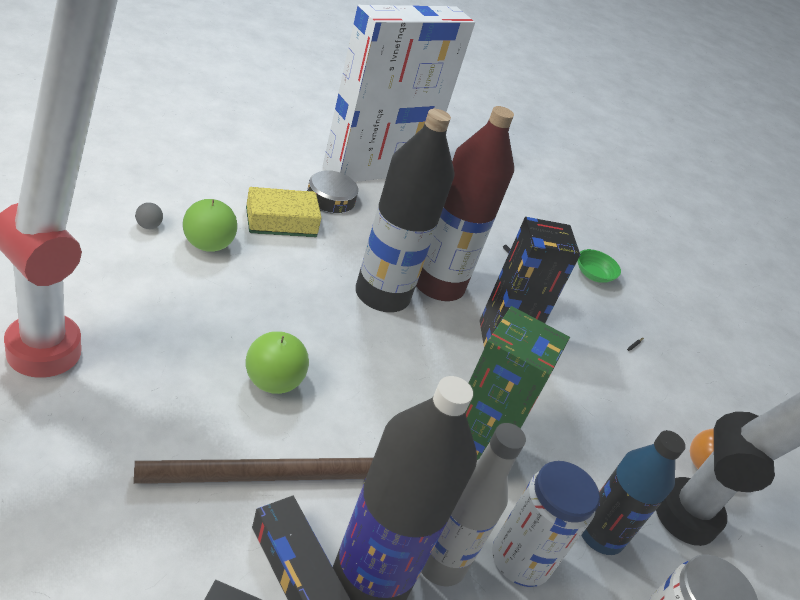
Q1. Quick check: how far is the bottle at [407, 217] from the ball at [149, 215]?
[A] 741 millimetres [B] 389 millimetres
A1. B

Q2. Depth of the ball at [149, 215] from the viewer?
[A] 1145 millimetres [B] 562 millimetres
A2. A

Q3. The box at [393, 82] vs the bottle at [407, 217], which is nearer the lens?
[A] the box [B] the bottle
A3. B

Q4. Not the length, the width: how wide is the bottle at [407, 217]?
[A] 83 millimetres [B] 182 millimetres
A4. A

